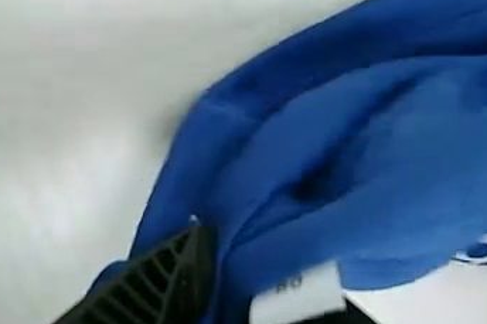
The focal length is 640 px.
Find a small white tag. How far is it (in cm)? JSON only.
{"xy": [310, 293], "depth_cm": 10.6}
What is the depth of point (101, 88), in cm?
17.1
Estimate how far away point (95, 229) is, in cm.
18.9
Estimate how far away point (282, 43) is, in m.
0.16
